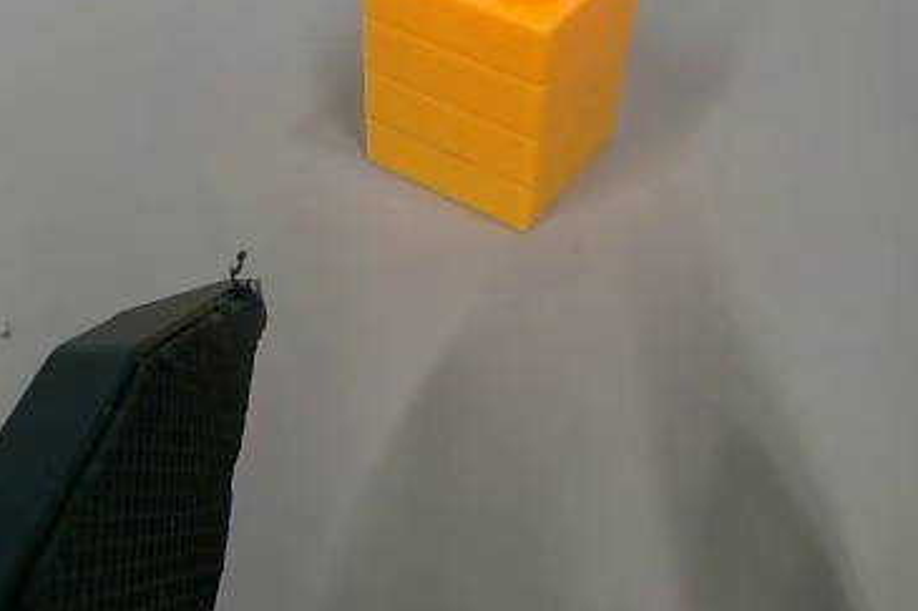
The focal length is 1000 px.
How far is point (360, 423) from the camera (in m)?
0.13
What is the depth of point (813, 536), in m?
0.12
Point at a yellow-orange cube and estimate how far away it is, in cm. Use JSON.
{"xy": [499, 44], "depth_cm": 13.8}
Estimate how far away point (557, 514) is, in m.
0.12
